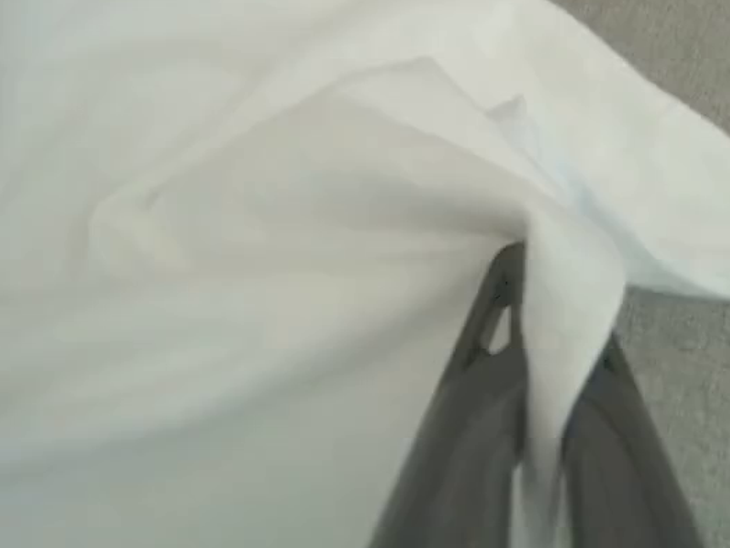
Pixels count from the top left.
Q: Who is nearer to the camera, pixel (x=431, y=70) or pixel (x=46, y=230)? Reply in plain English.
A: It's pixel (x=431, y=70).
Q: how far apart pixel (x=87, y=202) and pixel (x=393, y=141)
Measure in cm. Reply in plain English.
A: My estimate is 7.0cm.
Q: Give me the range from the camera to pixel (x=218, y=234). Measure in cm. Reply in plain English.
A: That's 14.6cm.
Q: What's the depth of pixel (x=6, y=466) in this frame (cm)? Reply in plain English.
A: Approximately 14.1cm.
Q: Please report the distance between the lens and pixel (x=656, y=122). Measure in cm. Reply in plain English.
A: Estimated at 14.2cm.
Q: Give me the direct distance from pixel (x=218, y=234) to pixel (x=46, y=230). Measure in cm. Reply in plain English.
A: 3.7cm or so.
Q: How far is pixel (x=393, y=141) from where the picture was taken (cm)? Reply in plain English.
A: I'd say 12.8cm.
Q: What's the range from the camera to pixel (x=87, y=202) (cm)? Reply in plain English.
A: The depth is 15.8cm.
